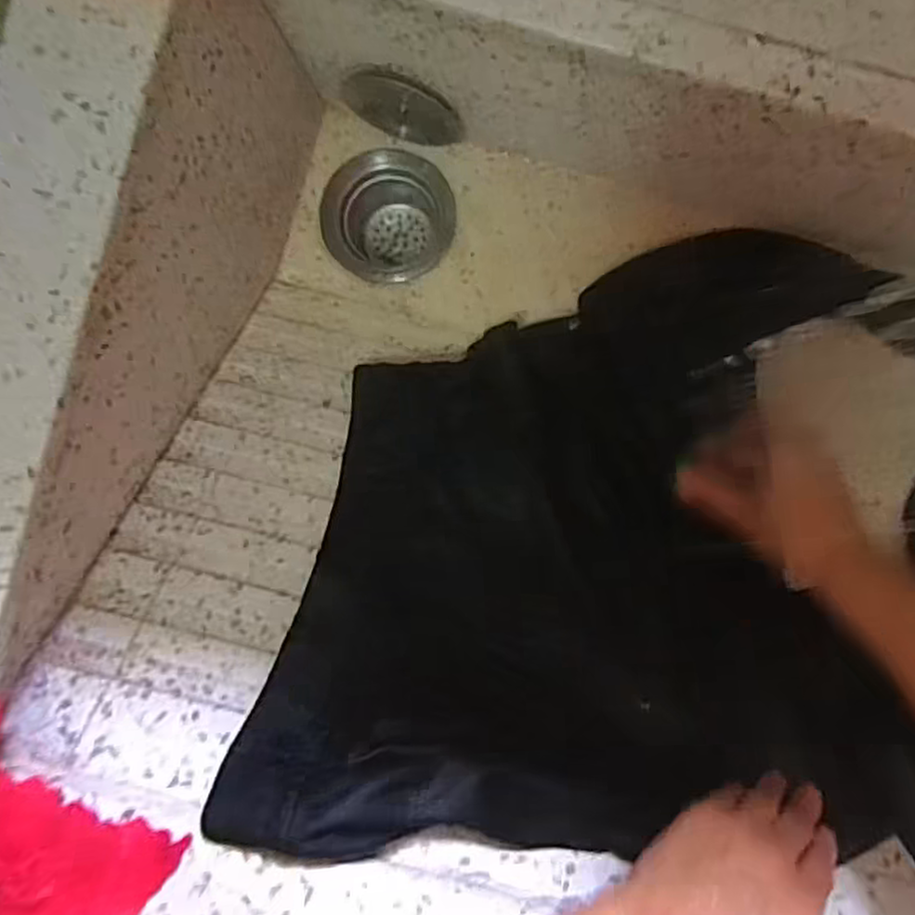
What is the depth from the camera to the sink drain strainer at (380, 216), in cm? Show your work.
Edges: (319, 216), (457, 216)
Actual span across the line of sight ≈ 11.9 cm
Span in pixels = 457 − 319 = 138 px
Focal length ≈ 690 px
Depth = focal length × actual span / span in pixels = 690 × 11.9 / 138 = 59.5 cm
